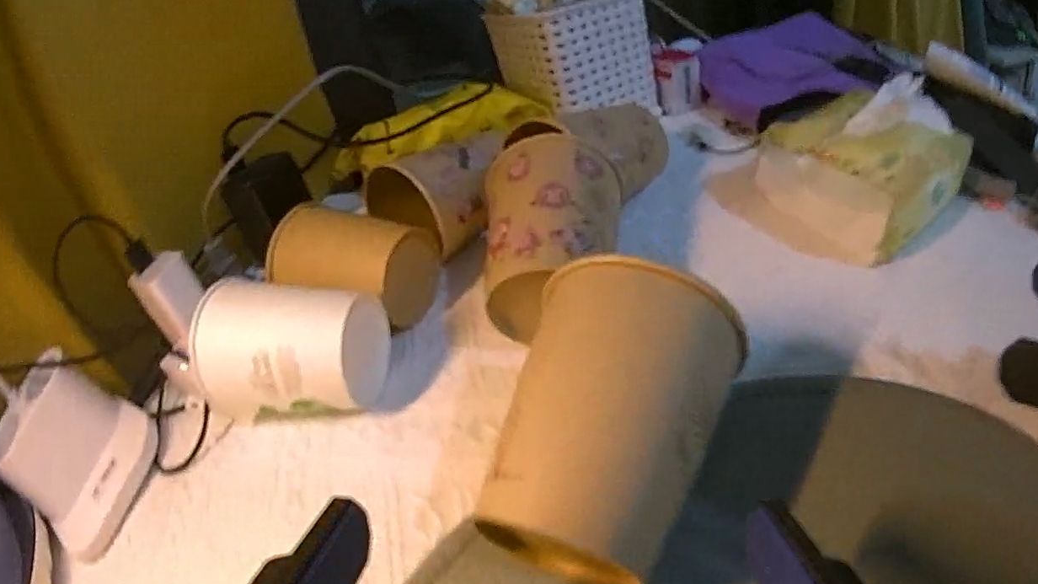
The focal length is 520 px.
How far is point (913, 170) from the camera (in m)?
0.200
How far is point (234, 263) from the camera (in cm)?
27.3
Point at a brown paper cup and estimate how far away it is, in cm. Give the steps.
Pixel: (638, 354)
Edge pixels: (516, 389), (705, 450)
Apparent size = √((705 − 516)² + (450 − 389)²) = 199 px
True size ≈ 5.6 cm
Distance from the camera = focal length × true size ÷ apparent size = 520 × 5.6 ÷ 199 = 14.6 cm
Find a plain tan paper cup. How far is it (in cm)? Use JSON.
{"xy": [628, 133], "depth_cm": 26.4}
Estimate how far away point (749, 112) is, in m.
0.327
